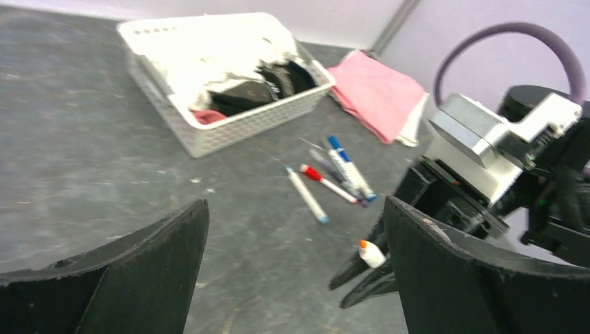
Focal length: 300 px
sideways offset of the red-ended pen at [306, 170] from fingertips - right by 0.6 in
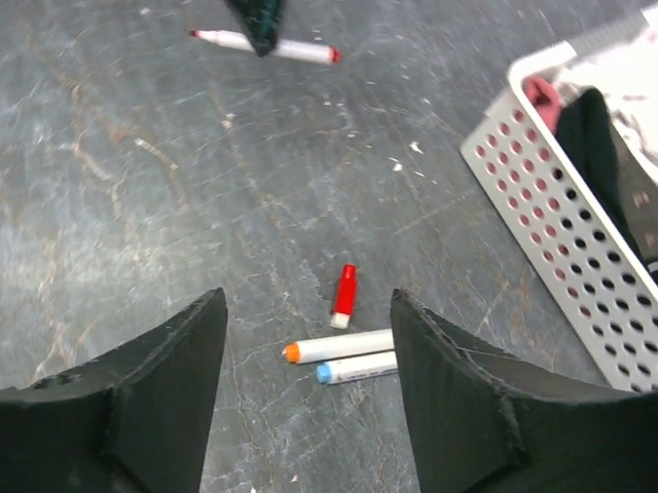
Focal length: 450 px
sideways offset of the blue cap from fingertips - right by 0.4 in
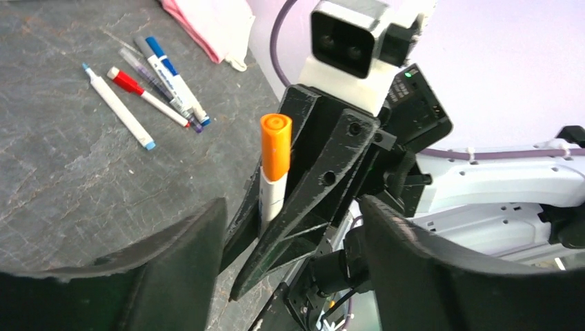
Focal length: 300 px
sideways offset of the orange cap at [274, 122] from fingertips - left by 0.3 in
